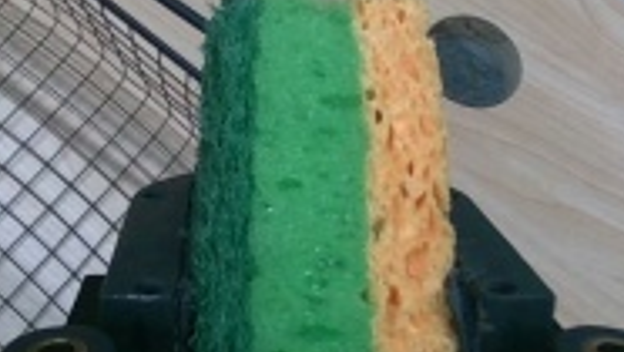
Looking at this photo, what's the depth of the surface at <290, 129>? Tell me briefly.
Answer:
The surface at <290, 129> appears at a camera distance of 79 millimetres.
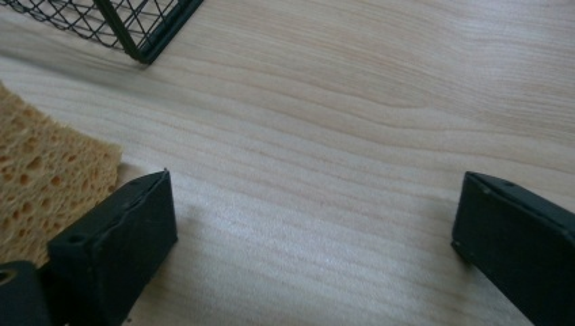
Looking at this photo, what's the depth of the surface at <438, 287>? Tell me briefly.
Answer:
The surface at <438, 287> appears at a camera distance of 90 millimetres.
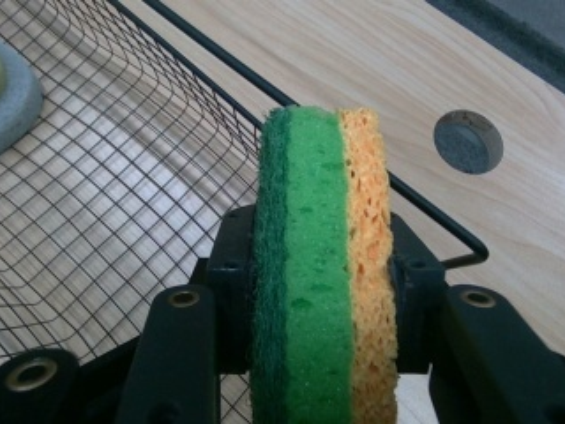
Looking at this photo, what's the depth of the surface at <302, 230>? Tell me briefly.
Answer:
The surface at <302, 230> appears at a camera distance of 75 millimetres.
